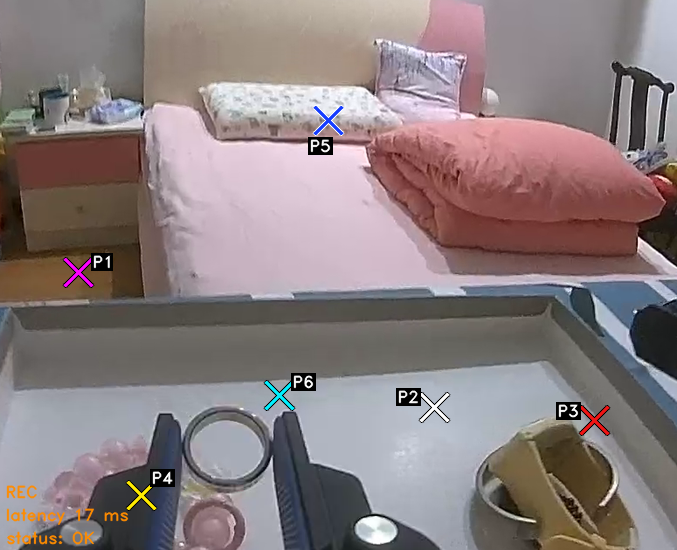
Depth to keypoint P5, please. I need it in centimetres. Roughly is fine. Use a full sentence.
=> The z-distance from the camera to keypoint P5 is 171 centimetres.
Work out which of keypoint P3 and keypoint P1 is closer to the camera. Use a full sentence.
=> Keypoint P3 and keypoint P1 differ in depth, and the closer of them is keypoint P3.
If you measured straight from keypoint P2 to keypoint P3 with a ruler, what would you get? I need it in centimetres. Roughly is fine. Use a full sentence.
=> The estimated distance from keypoint P3 to keypoint P2 is 10 centimetres.
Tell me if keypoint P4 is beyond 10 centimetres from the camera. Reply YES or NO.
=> NO
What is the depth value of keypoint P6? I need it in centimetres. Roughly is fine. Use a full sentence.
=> Measured from the camera, keypoint P6 is 26 centimetres away.
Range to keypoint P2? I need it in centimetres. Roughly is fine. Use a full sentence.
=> Seen from the camera, keypoint P2 lies at a depth of 27 centimetres.
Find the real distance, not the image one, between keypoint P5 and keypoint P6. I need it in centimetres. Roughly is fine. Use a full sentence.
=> Measured point to point, keypoint P5 and keypoint P6 are 155 centimetres apart.
